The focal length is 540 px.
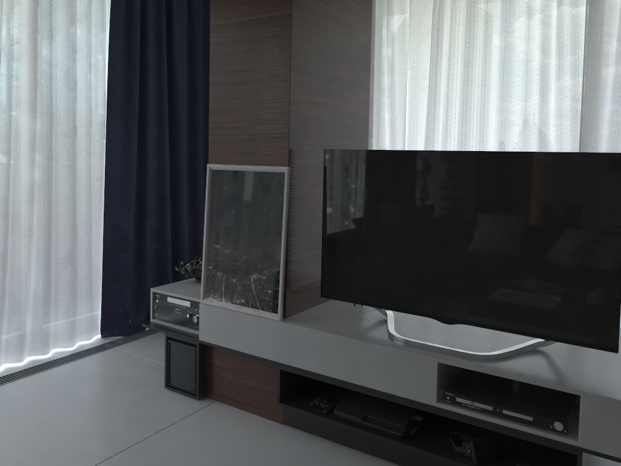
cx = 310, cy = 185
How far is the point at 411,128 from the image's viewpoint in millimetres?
3698

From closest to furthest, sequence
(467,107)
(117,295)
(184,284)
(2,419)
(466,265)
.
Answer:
1. (466,265)
2. (2,419)
3. (184,284)
4. (467,107)
5. (117,295)

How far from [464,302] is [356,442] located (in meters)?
0.77

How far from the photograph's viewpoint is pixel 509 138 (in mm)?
3349

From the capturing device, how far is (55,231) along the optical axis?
132 inches

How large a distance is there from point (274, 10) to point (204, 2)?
2.06 meters

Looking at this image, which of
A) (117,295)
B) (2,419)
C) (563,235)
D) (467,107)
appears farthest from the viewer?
(117,295)

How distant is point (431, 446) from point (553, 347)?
24.8 inches

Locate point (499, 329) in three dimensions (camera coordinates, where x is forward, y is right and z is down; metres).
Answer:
(2.09, 0.74, 0.56)

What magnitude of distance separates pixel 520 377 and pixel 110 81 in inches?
118

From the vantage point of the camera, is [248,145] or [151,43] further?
[151,43]

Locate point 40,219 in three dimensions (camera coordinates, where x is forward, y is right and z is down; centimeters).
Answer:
(323, -163, 21)

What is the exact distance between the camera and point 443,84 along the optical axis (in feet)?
11.9

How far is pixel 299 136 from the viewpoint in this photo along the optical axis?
2.51 metres

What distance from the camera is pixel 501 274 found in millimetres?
2087

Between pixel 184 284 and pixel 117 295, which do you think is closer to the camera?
pixel 184 284

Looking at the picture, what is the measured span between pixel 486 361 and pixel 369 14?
1956mm

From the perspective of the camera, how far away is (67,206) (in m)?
3.35

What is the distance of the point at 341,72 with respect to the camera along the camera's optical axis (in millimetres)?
2803

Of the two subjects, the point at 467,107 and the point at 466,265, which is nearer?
the point at 466,265

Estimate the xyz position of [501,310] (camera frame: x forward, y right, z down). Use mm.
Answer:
(2091, 745, 488)

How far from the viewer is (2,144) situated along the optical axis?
9.93ft

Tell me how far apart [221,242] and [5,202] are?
135 cm
